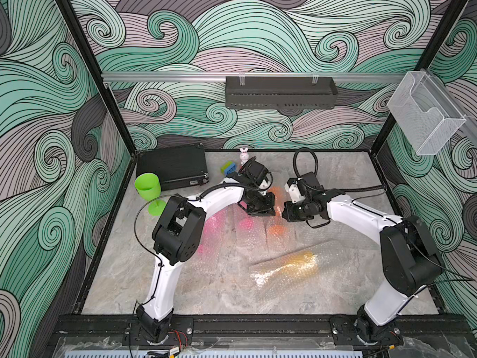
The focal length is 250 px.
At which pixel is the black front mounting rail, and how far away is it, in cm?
(413, 325), 76.2 cm
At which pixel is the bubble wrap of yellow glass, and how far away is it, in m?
(325, 268), 0.803 m
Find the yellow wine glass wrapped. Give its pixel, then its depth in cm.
(305, 264), 79.5 cm
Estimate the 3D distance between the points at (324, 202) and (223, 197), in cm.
26.0
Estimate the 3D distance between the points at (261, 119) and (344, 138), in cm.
42.6
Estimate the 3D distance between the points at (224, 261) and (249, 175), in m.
0.331
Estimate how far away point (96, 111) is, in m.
0.980
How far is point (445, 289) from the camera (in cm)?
84.8
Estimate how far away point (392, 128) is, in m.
1.142
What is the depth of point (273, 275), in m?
0.782
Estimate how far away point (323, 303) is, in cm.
80.4
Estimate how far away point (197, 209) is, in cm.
56.3
